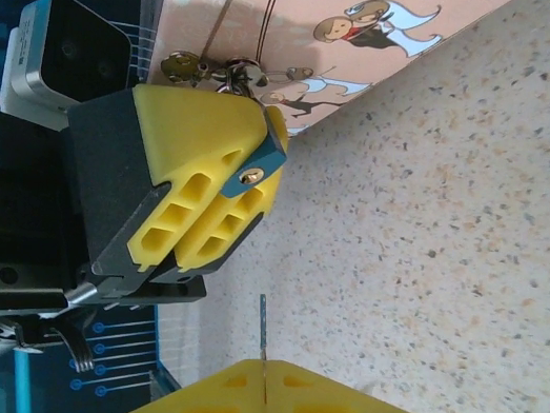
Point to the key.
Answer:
(263, 328)

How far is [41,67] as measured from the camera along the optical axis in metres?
0.158

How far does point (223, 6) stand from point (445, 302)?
0.134 m

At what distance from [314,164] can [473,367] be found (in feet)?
0.452

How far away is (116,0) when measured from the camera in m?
0.746

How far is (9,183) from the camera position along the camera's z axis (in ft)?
0.448

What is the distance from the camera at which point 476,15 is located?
0.117 m

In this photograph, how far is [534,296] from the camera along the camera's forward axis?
5.27 inches

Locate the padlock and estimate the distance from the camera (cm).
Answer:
(250, 176), 13.2 cm

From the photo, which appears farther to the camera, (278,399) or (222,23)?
(222,23)

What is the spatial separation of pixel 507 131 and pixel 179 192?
112 millimetres

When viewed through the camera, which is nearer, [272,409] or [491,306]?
[272,409]

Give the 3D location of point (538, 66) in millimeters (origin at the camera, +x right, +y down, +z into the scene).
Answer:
(83, -44, 135)

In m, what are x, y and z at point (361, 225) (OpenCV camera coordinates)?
(0.044, 0.010, 0.211)

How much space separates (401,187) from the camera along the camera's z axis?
0.613ft

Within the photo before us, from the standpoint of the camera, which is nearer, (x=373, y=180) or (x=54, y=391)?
(x=373, y=180)

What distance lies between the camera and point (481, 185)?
15.2cm

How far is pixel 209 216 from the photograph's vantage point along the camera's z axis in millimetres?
143

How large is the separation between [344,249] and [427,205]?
0.199 ft
